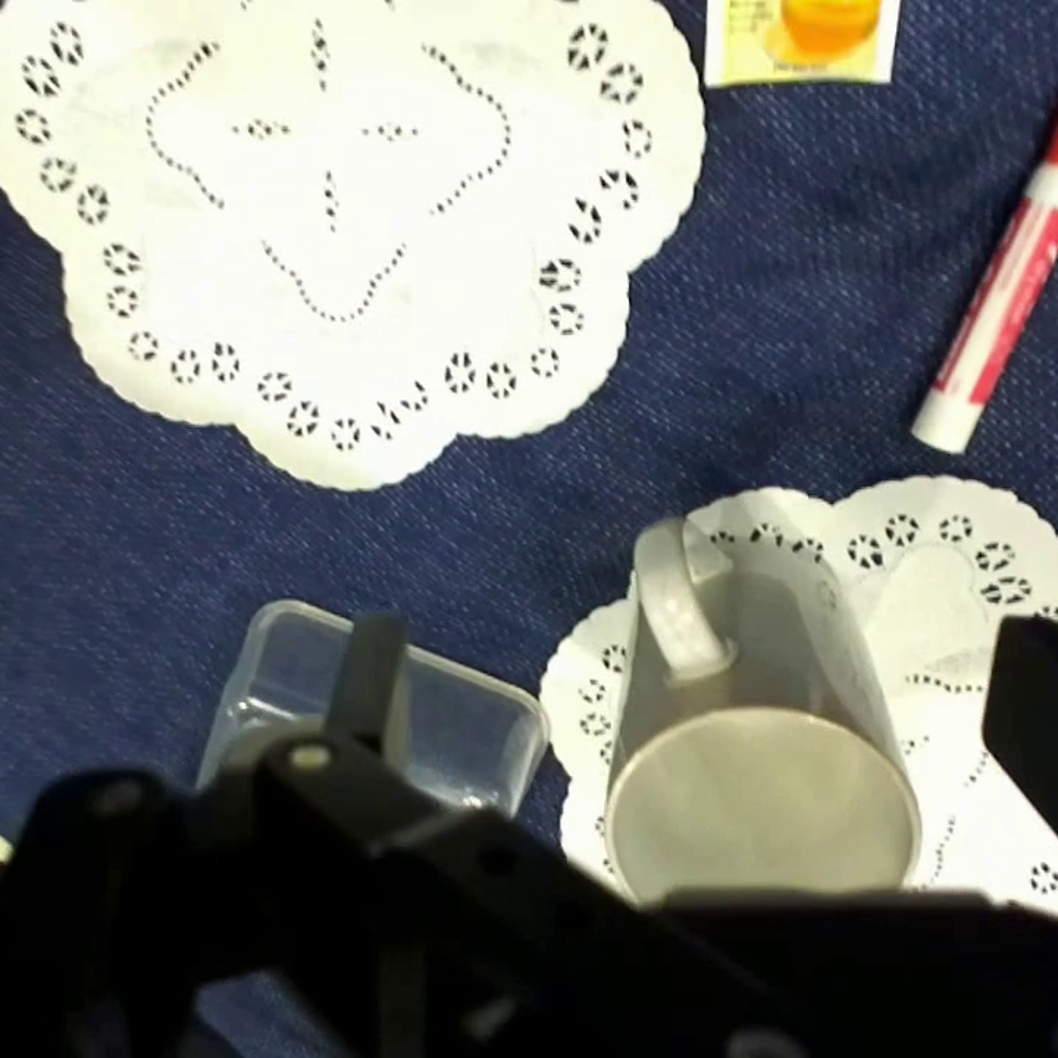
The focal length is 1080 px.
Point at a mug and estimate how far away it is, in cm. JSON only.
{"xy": [760, 795], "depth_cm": 28.8}
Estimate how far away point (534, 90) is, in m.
0.346
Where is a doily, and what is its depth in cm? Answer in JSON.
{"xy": [356, 188], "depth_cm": 36.7}
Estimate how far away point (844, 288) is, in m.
0.359
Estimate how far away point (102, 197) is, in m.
0.380
